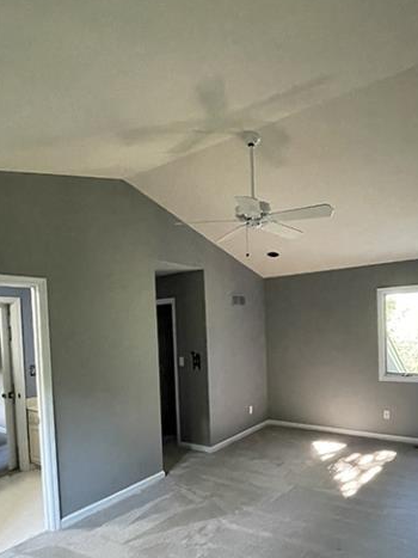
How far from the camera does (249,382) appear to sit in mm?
5862

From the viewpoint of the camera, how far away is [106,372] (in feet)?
12.0

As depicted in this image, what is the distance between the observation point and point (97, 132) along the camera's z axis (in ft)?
9.15

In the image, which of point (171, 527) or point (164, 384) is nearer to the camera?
point (171, 527)

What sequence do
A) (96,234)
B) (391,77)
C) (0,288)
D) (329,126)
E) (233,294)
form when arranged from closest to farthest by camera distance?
(391,77) < (329,126) < (96,234) < (0,288) < (233,294)

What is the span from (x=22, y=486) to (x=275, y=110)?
423 cm

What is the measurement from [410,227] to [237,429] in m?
3.42

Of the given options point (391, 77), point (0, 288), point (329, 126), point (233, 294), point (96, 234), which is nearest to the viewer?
point (391, 77)

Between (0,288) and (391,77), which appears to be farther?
(0,288)

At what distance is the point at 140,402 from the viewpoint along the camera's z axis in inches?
155

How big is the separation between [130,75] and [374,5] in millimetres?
1127

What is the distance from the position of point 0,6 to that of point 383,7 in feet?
4.95

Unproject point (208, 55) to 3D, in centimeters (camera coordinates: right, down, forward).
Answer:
(0, -103, 211)

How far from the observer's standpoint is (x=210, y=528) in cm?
291

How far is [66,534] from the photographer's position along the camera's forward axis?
9.66 ft

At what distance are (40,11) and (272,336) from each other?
530 centimetres

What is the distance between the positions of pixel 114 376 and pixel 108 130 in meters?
2.08

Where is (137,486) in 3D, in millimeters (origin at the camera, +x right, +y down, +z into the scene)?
(-719, 2100, 3737)

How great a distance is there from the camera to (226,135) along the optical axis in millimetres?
3179

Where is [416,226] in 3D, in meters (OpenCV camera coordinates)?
(2.21, -0.52, 4.32)

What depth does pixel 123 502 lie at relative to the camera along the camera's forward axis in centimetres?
348

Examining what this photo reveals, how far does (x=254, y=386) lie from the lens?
5.99 meters

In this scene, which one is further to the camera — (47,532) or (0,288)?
(0,288)
